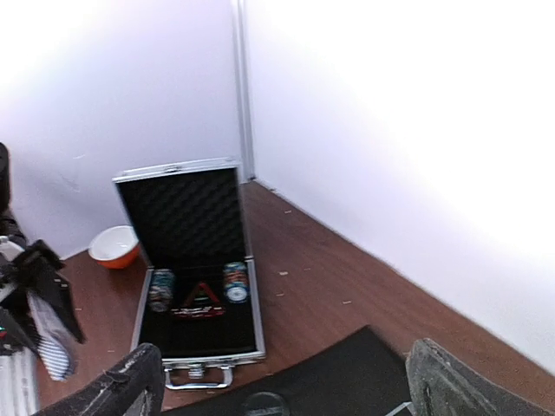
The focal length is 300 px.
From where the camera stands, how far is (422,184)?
0.47 m

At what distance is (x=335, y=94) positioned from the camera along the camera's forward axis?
55.6cm

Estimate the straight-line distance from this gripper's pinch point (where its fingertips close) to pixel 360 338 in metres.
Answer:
0.37

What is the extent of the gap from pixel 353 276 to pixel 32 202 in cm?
77.5

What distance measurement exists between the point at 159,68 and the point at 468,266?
2.606ft

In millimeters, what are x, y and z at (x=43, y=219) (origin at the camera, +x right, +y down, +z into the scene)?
(-609, 35, 584)

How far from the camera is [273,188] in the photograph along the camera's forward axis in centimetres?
85.0

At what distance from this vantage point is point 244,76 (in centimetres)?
77.4

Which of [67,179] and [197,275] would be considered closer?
[197,275]

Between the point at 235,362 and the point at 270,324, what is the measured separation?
0.10 meters

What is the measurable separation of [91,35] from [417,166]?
73.4cm

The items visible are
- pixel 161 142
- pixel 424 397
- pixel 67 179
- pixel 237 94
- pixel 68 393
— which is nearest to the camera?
pixel 424 397

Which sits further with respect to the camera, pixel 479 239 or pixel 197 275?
pixel 197 275

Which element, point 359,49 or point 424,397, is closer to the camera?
point 424,397

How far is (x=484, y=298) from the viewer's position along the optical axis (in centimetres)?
41.4

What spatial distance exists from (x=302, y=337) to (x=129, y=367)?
16.33 inches

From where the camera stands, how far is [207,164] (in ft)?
1.44

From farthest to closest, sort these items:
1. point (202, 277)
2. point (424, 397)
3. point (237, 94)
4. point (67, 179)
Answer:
point (237, 94) → point (67, 179) → point (202, 277) → point (424, 397)

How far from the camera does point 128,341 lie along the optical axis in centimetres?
42.7

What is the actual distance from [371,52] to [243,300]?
0.49m

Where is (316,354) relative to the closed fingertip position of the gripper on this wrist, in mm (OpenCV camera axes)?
(52, 170, 315)

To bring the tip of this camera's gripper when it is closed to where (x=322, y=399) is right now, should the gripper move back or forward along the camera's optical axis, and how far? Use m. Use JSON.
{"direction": "forward", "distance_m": 0.251}

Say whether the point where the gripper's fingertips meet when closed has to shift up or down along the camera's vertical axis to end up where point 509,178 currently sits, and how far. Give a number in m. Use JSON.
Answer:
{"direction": "up", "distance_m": 0.095}

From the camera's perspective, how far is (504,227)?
36.1 cm

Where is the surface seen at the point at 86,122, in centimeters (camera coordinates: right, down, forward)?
(-46.5, -19.8, 57.6)

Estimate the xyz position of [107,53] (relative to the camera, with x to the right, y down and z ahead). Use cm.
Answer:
(-40.2, -35.3, 53.6)

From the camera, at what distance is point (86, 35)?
482mm
